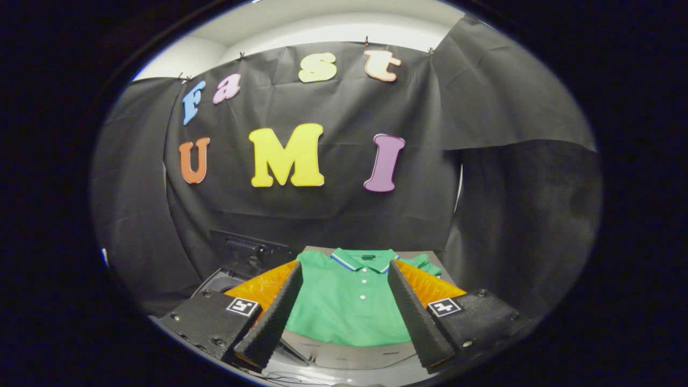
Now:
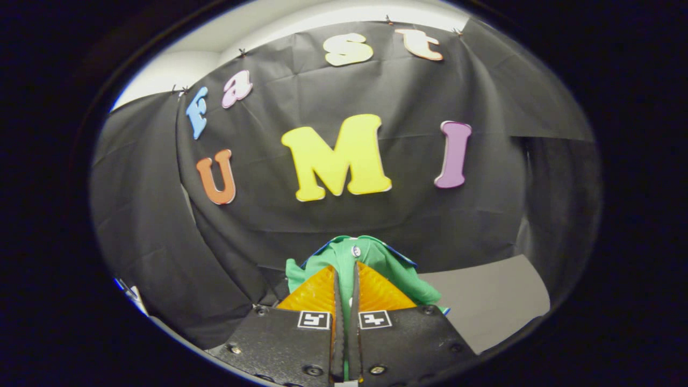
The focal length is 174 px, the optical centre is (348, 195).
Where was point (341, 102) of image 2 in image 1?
[299, 112]
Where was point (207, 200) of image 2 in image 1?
[180, 178]
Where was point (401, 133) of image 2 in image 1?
[338, 141]
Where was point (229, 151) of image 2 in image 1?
[208, 139]
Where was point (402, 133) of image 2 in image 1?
[339, 141]
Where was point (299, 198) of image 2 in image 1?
[253, 183]
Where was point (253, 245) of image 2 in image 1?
[211, 224]
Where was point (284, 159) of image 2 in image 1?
[248, 151]
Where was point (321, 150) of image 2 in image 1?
[275, 147]
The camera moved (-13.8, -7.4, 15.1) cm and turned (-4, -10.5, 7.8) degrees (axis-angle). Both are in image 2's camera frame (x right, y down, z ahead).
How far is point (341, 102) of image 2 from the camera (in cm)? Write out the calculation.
In image 1: (299, 112)
Lens distortion: too large to triangulate
Depth: about 54.7 cm
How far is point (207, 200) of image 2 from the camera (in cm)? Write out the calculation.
In image 1: (180, 178)
Lens distortion: too large to triangulate
Depth: about 77.8 cm
